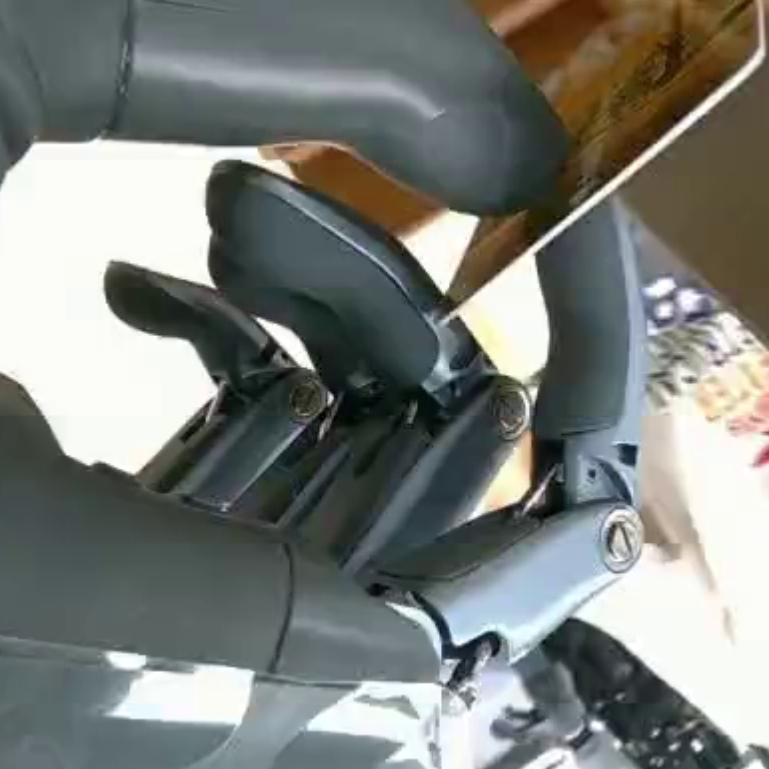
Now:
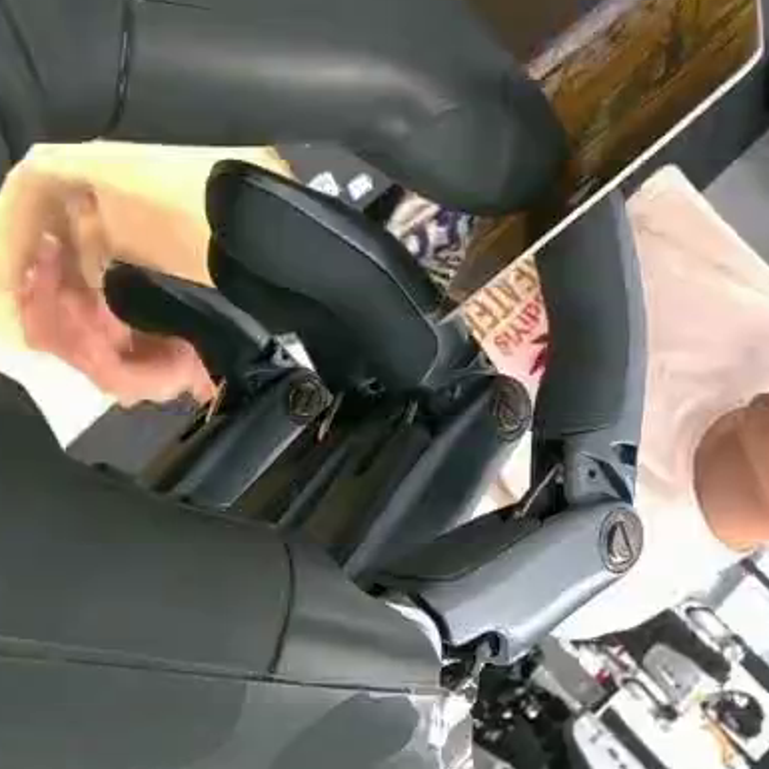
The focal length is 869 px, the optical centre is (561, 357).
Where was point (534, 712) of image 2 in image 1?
[699, 746]
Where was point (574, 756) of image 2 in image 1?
out of view
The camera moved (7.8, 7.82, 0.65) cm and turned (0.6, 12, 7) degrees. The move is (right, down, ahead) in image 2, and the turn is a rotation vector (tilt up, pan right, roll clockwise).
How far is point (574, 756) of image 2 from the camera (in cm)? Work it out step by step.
Same point in image 1: out of view, so can't triangulate
Estimated depth: about 190.2 cm
